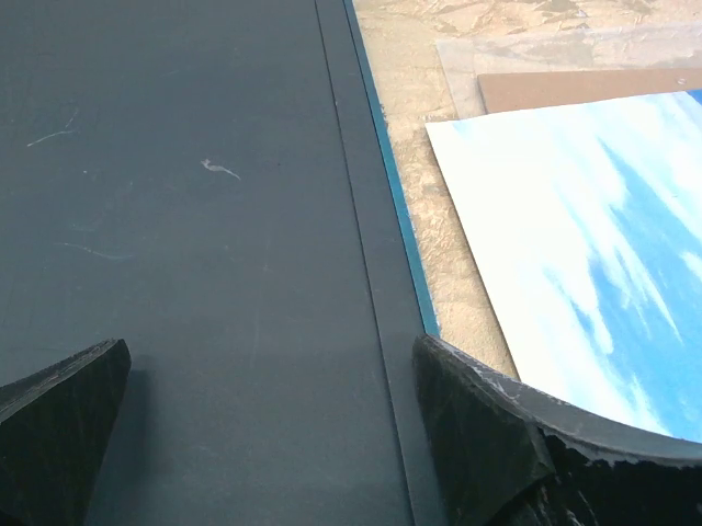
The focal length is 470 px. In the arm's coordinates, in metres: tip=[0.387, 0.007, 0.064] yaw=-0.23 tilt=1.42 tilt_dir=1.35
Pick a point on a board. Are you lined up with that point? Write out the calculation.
Board: pixel (590, 88)
Spot straight below the gripper: (272, 358)
Gap right in the image ≈ 0.178 m
Gap up in the image ≈ 0.176 m
Image right, in the arm's axes = (cos(yaw), sin(yaw)) = (cos(-0.23), sin(-0.23)) = (0.974, -0.228)
Image up, in the arm's axes = (-sin(yaw), cos(yaw)) = (0.228, 0.974)
Move = gap right × image right + gap up × image up = 0.178 × (0.974, -0.228) + 0.176 × (0.228, 0.974) = (0.213, 0.131) m
New position = tip + move = (0.387, 0.007) + (0.213, 0.131) = (0.600, 0.138) m
Distance to move = √(0.213² + 0.131²) = 0.250 m
Lined up (within 0.02 m)? 0.250 ≥ 0.02, so no
